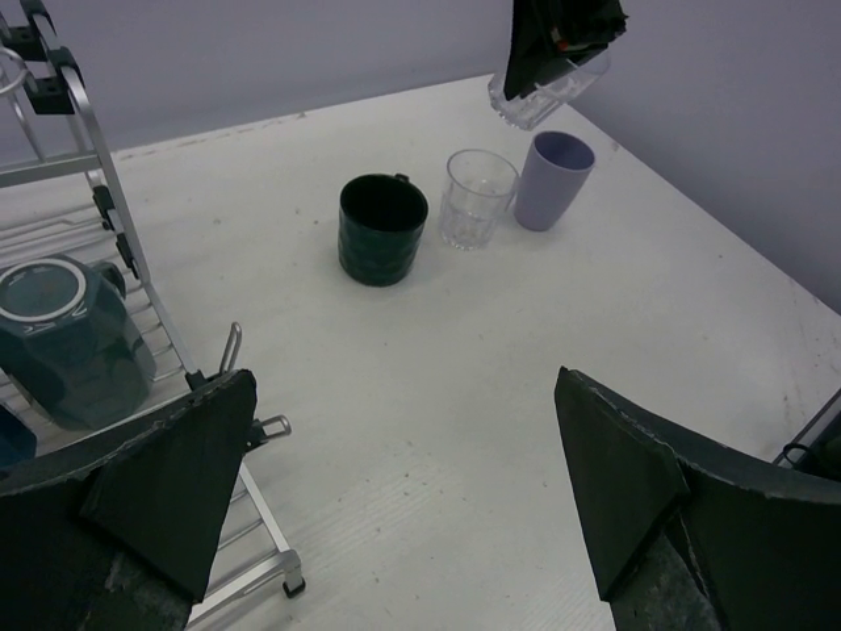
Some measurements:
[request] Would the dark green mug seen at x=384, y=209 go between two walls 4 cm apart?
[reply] No
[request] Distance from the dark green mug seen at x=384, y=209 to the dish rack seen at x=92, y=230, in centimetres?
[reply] Around 30.2 cm
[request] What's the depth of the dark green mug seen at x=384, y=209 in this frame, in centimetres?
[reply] Around 55.9 cm
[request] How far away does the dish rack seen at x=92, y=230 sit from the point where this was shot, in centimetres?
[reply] Around 52.3 cm
